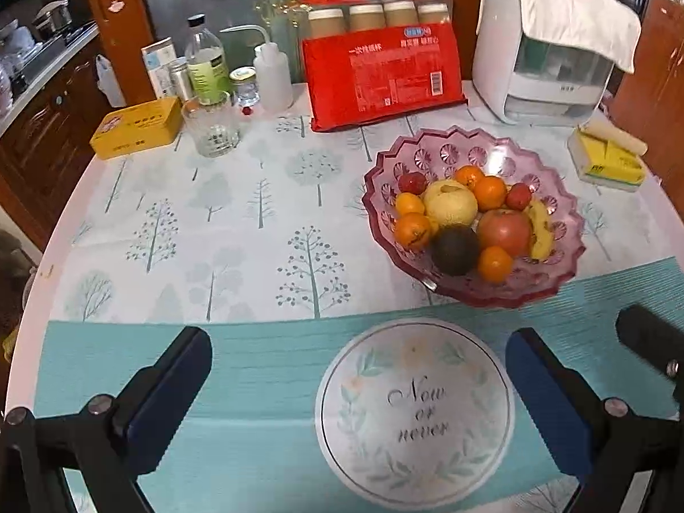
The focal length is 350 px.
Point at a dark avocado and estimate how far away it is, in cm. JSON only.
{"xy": [456, 247], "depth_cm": 35.0}
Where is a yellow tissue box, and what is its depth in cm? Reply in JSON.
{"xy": [152, 123], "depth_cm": 54.0}
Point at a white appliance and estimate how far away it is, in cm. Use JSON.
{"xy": [551, 33], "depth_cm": 41.5}
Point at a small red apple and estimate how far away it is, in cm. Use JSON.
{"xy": [506, 229], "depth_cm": 37.9}
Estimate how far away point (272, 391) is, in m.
0.326
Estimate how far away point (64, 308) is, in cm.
36.7
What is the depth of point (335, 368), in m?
0.342
